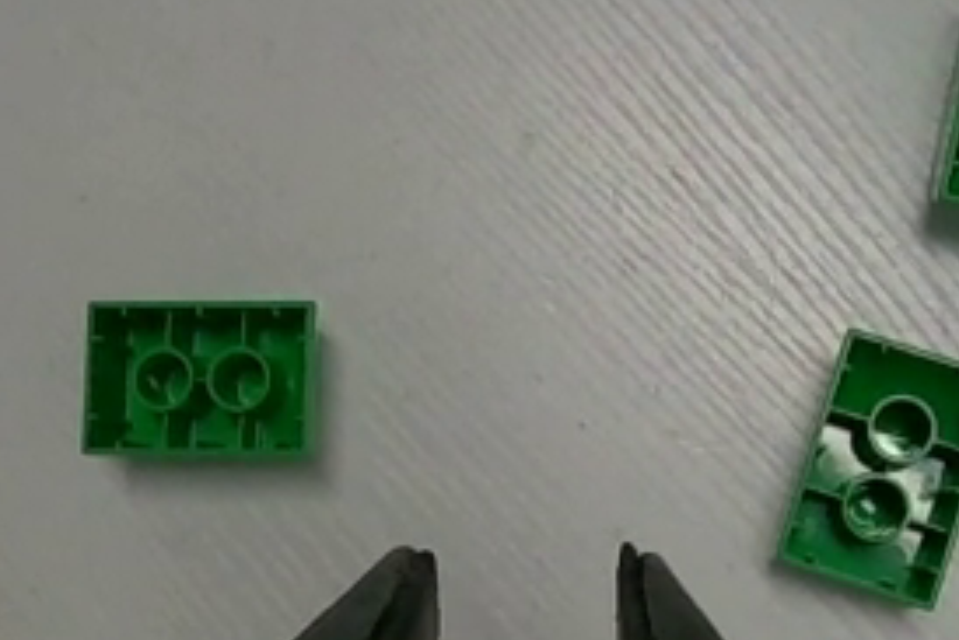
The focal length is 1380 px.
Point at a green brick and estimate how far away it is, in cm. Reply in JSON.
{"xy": [897, 449], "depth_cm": 27.0}
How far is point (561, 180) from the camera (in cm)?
29.7
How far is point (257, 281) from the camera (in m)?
0.301
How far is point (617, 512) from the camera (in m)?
0.290
